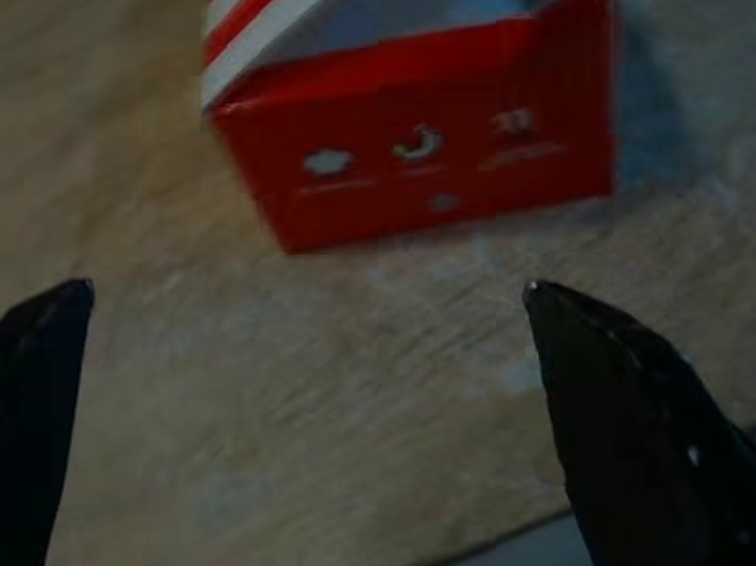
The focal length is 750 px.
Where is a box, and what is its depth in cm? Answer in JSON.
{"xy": [413, 6], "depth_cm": 19.0}
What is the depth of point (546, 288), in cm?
10.7
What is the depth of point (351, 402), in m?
0.214
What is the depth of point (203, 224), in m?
0.280
